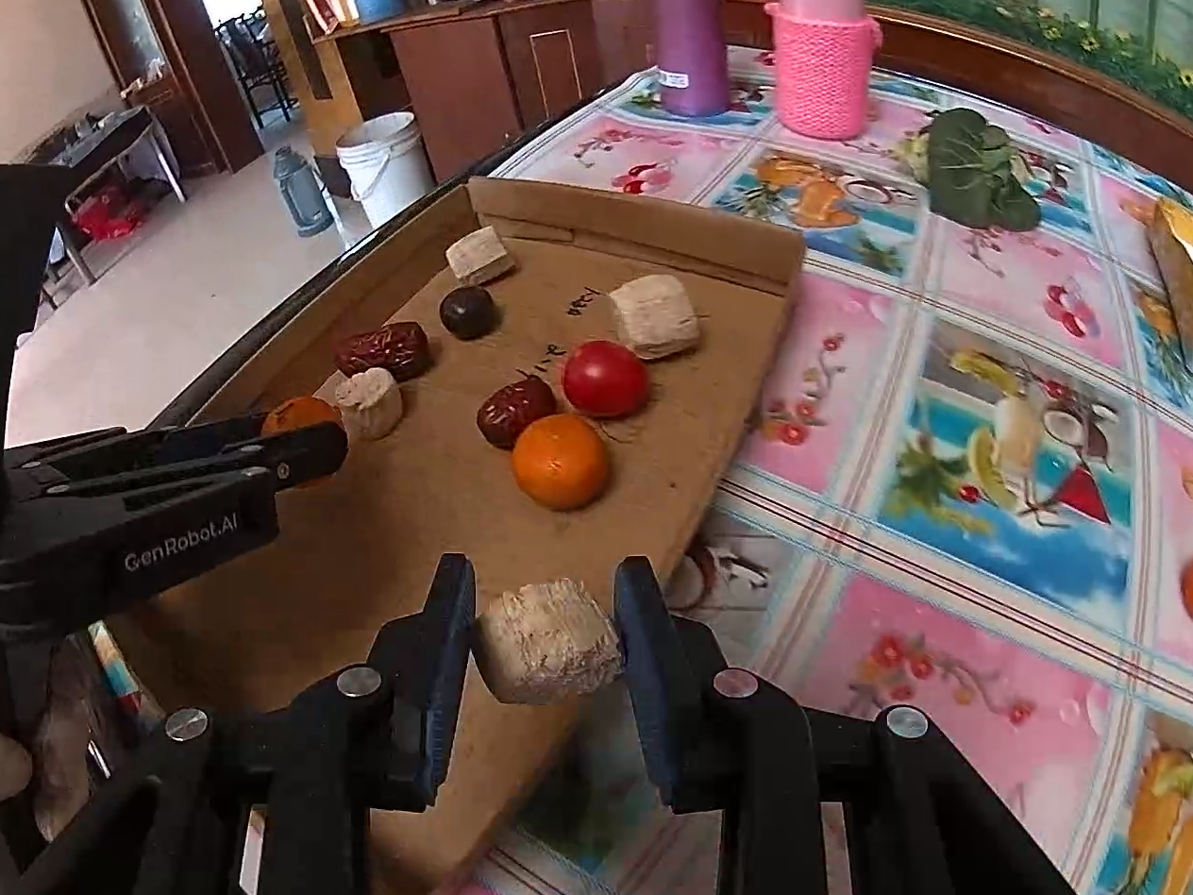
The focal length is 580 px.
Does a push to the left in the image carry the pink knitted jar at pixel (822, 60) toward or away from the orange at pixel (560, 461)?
toward
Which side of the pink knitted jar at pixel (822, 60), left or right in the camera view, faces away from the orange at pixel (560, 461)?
right
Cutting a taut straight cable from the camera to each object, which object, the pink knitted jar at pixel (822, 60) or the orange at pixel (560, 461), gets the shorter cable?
the orange
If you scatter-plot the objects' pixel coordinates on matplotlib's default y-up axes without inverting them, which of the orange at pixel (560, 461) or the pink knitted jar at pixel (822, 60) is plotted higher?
the orange
